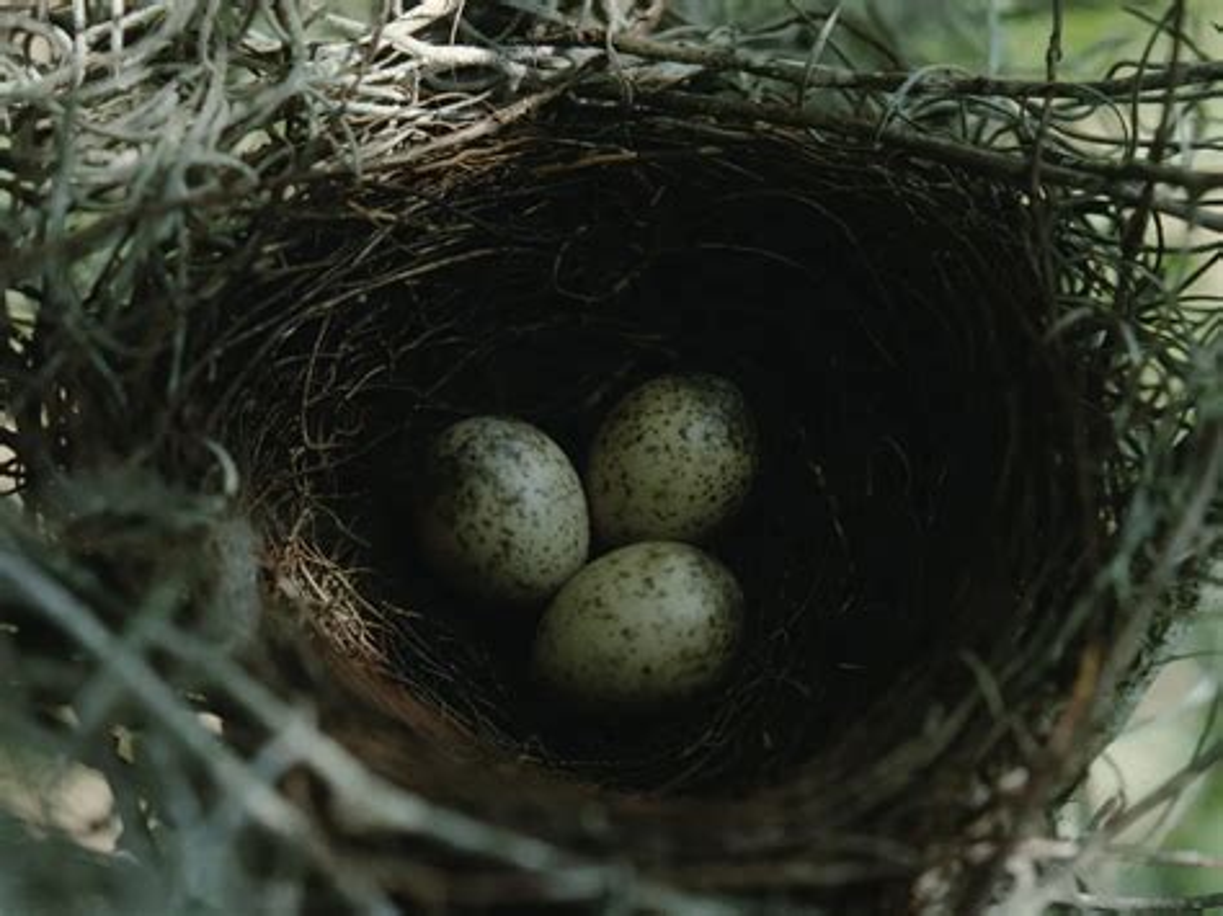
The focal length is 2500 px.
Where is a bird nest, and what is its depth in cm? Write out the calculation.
Position in the image: (834, 517)
Edge pixels: (223, 339), (1097, 571)
Size in the image = sqrt((1097 - 223)^2 + (571 - 339)^2) = 904 px
True size: about 9.9 cm
Distance from the camera = focal length * true size / size in the image = 2500 * 9.9 / 904 = 27.4 cm
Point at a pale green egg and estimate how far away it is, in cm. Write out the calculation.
Position in the image: (641, 628)
Edge pixels: (535, 664), (741, 592)
Size in the image = sqrt((741 - 535)^2 + (664 - 592)^2) = 218 px
True size: about 2.3 cm
Distance from the camera = focal length * true size / size in the image = 2500 * 2.3 / 218 = 26.4 cm
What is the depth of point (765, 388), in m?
0.293
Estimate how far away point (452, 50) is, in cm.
27.4
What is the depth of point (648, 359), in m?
0.298
